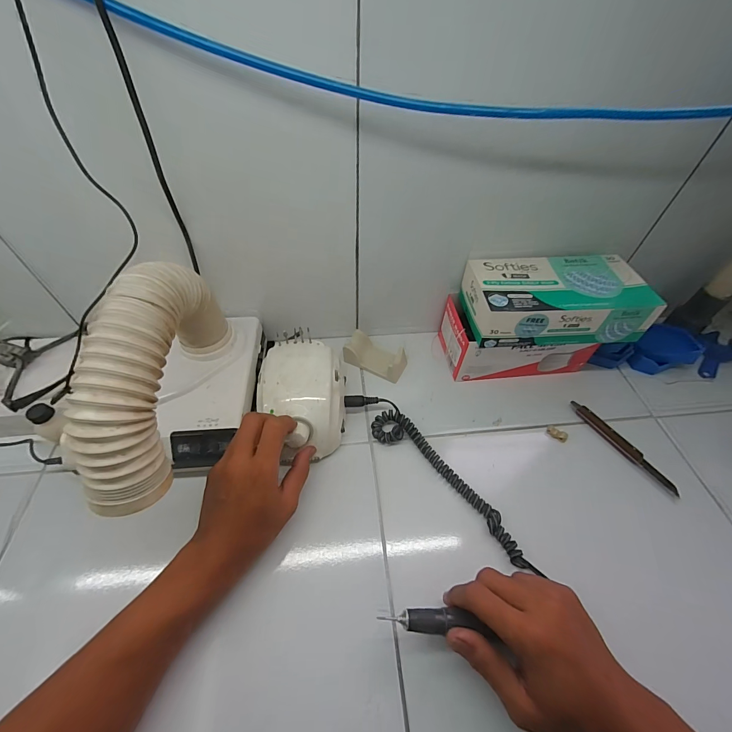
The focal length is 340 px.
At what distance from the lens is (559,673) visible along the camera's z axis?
24.3cm

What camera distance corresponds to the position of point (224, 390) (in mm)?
412

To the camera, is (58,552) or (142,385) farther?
(58,552)

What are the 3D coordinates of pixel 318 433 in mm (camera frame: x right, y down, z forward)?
(-56, 79, 399)

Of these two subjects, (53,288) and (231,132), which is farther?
(53,288)

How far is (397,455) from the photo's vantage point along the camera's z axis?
1.413 ft

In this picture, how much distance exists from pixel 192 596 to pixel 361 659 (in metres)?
0.17

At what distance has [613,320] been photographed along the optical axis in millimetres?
409

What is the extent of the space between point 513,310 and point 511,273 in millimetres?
75

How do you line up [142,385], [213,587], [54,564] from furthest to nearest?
1. [54,564]
2. [213,587]
3. [142,385]

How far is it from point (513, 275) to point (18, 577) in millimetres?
799

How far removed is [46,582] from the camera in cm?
50.7

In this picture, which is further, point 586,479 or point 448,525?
point 586,479

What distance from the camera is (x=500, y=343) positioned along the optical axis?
42.9cm

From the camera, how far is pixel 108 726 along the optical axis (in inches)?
9.88

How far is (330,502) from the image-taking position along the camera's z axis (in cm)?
39.7

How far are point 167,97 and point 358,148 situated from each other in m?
0.17

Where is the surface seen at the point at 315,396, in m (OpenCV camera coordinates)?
(-0.060, 0.036, 0.400)

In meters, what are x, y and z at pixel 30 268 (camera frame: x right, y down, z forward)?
(-0.403, -0.117, 0.406)

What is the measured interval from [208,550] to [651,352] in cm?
64.5

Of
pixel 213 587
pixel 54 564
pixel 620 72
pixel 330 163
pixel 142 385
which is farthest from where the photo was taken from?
pixel 54 564

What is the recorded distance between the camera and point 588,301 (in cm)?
40.2

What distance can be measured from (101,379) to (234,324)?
22.2 centimetres
